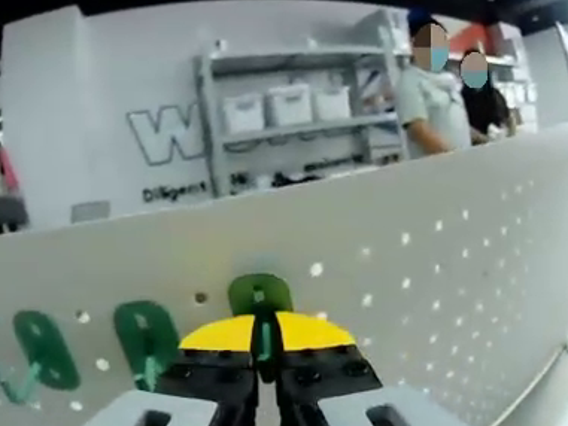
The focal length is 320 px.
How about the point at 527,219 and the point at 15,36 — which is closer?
the point at 527,219

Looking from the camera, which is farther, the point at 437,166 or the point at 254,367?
the point at 437,166

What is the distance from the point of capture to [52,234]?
99 mm

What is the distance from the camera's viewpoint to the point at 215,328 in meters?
0.10

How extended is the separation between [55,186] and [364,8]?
3301mm

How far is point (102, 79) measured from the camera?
208.5 cm

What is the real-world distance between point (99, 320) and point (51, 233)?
0.134 feet

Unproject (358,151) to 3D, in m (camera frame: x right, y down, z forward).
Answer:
(0.698, -0.559, 2.852)

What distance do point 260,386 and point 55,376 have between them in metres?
0.10

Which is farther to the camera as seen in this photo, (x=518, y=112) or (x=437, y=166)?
(x=518, y=112)

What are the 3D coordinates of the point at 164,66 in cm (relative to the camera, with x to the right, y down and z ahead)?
(-96.4, -117.0, 223.3)

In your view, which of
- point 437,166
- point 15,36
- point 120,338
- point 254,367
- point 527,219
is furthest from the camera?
point 15,36

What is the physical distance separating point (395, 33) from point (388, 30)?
13.7 cm

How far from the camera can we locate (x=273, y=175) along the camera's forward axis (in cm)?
261.6

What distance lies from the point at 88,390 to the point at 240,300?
91mm

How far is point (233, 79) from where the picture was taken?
2.40 metres

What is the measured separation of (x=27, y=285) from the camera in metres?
0.10

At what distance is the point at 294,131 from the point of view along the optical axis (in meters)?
2.07

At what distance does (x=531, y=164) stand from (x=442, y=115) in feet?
4.20

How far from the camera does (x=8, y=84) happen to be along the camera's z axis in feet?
5.40

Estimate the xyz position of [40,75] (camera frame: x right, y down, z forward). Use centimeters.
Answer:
(-188.4, -100.0, 174.4)

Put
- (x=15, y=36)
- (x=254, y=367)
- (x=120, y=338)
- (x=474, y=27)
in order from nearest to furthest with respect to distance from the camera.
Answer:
1. (x=254, y=367)
2. (x=120, y=338)
3. (x=15, y=36)
4. (x=474, y=27)

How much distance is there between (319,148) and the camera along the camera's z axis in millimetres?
2718
